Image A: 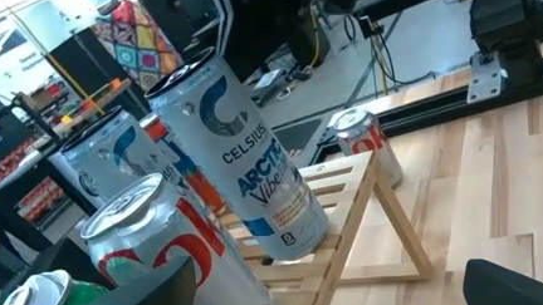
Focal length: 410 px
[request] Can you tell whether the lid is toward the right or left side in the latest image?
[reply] left
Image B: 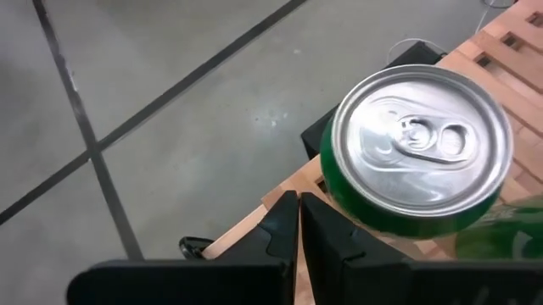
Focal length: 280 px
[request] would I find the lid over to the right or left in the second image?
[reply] right
